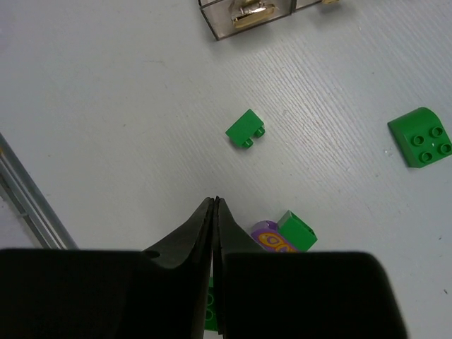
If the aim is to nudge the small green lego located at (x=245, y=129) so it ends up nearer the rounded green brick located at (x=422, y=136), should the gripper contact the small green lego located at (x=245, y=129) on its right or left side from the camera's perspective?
Left.

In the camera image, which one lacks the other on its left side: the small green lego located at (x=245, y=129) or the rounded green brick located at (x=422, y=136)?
The small green lego.

